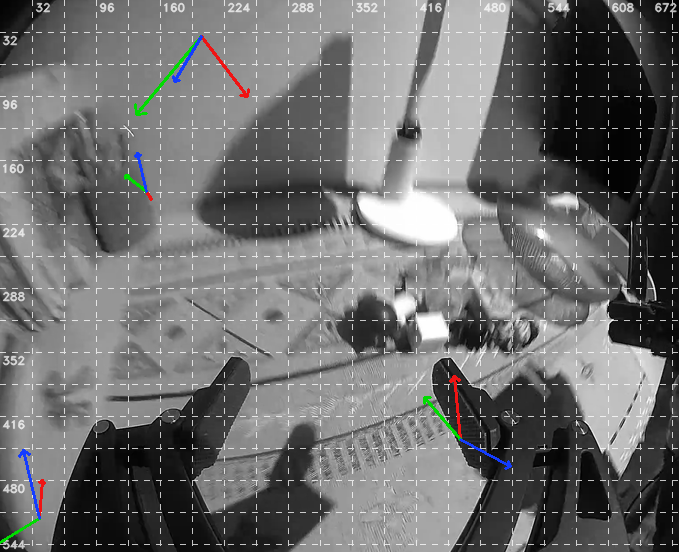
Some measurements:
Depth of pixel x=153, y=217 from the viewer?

33.2 centimeters.

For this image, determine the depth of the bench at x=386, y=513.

13.0 centimeters.

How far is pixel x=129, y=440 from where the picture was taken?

5.2 centimeters.

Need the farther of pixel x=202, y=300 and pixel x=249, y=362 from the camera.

Pixel x=202, y=300.

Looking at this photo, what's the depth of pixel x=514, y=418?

6.1 centimeters.

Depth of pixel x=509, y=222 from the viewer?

31.2 centimeters.

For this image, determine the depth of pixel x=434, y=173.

47.5 centimeters.

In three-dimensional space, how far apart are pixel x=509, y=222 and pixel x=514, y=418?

32.8 centimeters.

